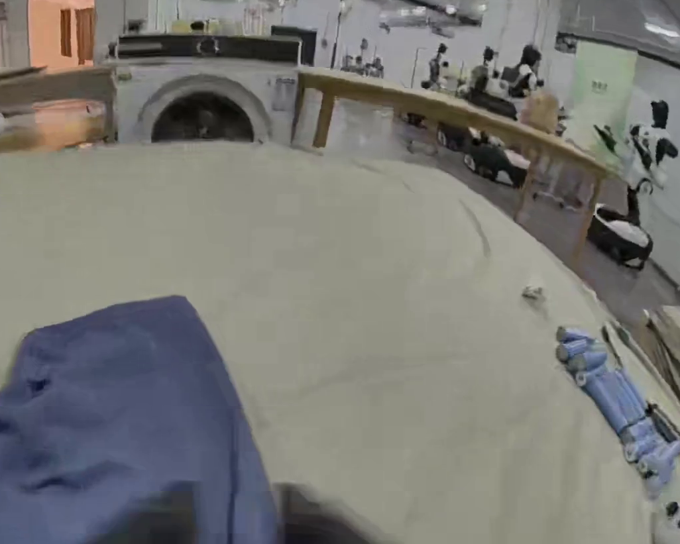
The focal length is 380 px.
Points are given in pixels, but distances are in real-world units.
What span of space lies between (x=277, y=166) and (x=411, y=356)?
474 mm

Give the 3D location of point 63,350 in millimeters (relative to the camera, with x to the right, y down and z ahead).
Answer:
(-182, 50, 199)

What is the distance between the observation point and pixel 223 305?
12.18 inches

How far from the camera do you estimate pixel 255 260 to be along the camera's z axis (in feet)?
1.25

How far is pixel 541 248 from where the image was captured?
66.5 cm

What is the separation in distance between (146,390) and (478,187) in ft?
12.22

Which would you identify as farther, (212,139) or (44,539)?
(212,139)

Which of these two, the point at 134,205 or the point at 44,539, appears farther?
the point at 134,205

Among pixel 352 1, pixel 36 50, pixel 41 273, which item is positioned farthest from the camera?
pixel 352 1

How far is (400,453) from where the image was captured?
0.23 m

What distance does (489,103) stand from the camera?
1.77m

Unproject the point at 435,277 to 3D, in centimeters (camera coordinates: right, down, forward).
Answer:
(11.4, 0.4, 44.5)

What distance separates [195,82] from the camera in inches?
40.60

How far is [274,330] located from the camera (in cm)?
29.8

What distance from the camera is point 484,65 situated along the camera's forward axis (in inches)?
172.26

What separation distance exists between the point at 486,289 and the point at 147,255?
1.290ft

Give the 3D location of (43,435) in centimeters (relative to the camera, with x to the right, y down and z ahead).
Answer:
(-13.0, 7.3, 12.0)

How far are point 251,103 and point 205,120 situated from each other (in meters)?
0.17

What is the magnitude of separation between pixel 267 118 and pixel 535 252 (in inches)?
35.76

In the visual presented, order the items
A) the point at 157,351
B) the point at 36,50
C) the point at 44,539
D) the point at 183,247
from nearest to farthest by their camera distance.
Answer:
the point at 44,539 < the point at 157,351 < the point at 183,247 < the point at 36,50

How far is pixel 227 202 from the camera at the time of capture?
0.49m

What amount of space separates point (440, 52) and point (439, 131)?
1644 millimetres

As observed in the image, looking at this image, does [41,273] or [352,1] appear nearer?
[41,273]
